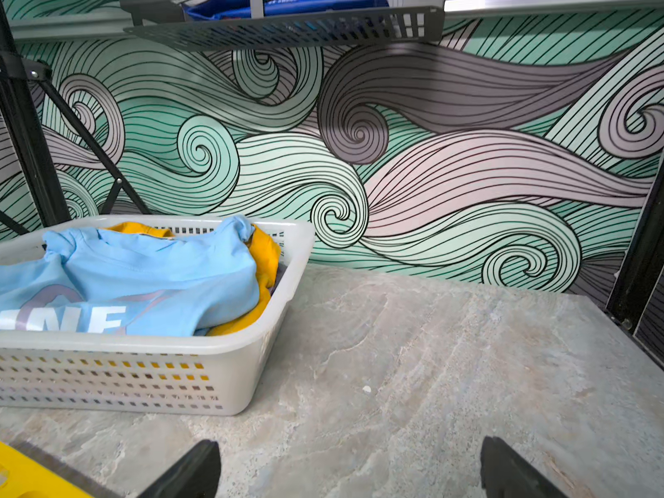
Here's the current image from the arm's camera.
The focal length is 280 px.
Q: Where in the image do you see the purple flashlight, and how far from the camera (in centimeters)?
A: I can't spot any purple flashlight.
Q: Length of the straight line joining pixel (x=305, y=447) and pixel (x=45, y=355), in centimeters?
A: 21.5 centimeters.
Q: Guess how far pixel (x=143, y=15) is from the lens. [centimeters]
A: 39.0 centimeters.
